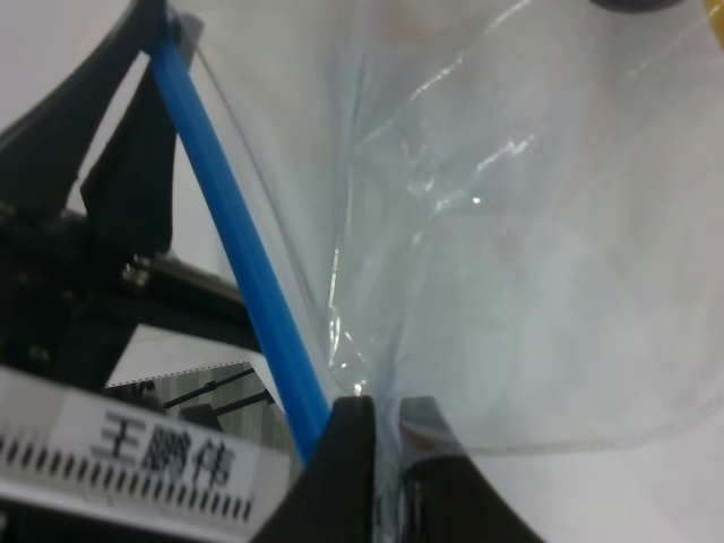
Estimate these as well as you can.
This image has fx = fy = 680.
(1) In this picture, how far from the camera is the surface at (595,268)?
A) 247 millimeters
B) 151 millimeters
Solution: A
(2) Quick one: depth of the surface at (611,310)?
A) 401 millimeters
B) 657 millimeters
C) 244 millimeters
Solution: C
(3) Camera distance of the surface at (613,499)?
A) 55 millimeters
B) 26 millimeters
C) 254 millimeters
D) 118 millimeters
Solution: C
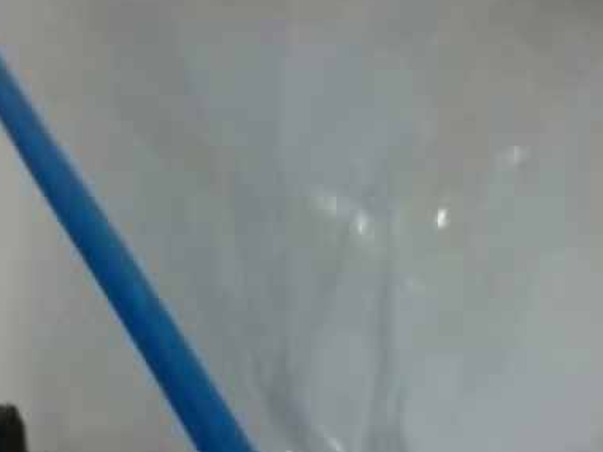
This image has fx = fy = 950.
(4) In this picture, how far from the camera is the surface at (3,15)?
A) 130 millimeters
B) 263 millimeters
C) 531 millimeters
D) 1071 millimeters
Solution: C
(5) Quick one: depth of the surface at (176,24)?
A) 4014 millimeters
B) 853 millimeters
C) 393 millimeters
D) 1851 millimeters
Solution: C
(6) Camera distance of the surface at (207,297)?
A) 232 millimeters
B) 392 millimeters
Solution: B
